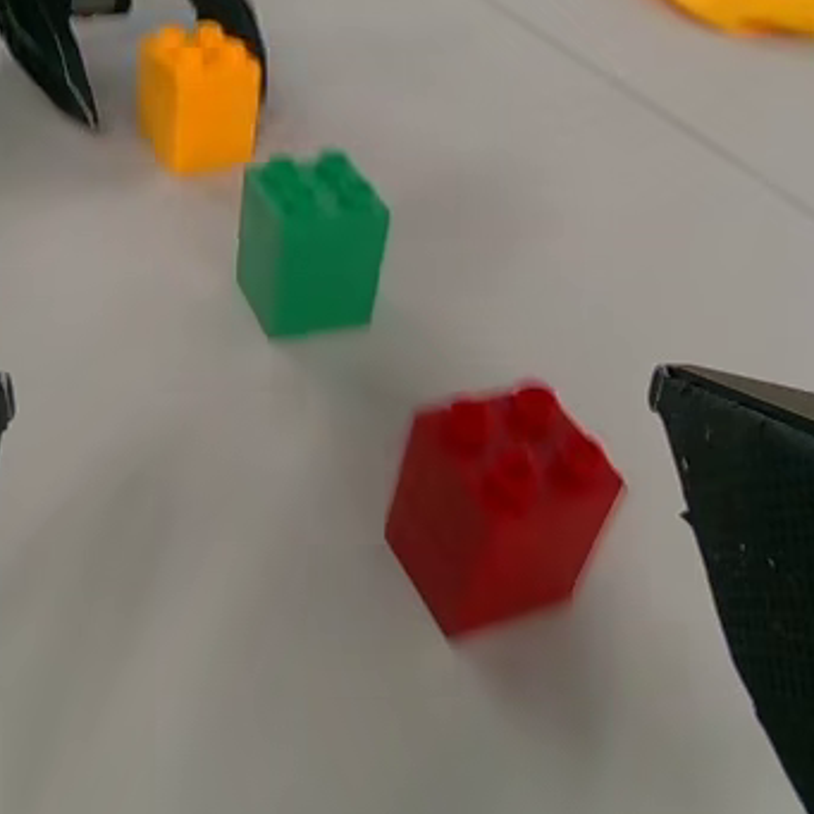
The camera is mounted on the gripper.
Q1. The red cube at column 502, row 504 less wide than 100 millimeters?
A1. yep

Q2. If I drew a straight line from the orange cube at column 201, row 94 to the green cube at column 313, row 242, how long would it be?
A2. around 9.3 centimeters

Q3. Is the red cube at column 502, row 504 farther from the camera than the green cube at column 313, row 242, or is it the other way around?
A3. the green cube

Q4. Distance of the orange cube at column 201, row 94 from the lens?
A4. around 31.7 centimeters

